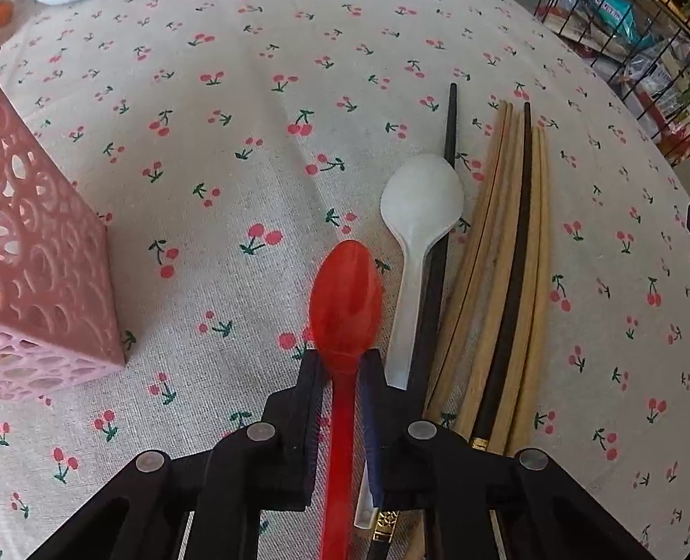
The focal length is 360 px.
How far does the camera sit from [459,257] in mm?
152

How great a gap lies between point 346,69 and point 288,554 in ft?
0.787

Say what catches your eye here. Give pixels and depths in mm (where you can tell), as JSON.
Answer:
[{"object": "black wire rack", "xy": [678, 18]}, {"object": "white spoon", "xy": [420, 212], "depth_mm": 142}, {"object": "red plastic spoon", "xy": [345, 296], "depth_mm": 127}]

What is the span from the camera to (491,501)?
0.210 ft

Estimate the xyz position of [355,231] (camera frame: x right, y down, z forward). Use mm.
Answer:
(4, -20, 151)

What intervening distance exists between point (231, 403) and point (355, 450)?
1.86 inches

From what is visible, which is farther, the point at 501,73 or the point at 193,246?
the point at 501,73

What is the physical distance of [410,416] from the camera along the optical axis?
88mm

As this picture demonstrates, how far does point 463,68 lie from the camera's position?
0.201 m

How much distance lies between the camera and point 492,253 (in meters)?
0.154

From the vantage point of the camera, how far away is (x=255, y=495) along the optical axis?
0.066 meters

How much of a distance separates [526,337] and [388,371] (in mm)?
62

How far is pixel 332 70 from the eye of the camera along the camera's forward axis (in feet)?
0.608

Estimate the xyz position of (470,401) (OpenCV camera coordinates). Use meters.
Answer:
(0.047, 0.046, 0.126)

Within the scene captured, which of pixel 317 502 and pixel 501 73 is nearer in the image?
pixel 317 502

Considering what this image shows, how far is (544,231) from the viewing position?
159mm

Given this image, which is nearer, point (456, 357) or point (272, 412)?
point (272, 412)

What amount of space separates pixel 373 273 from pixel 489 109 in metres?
0.139
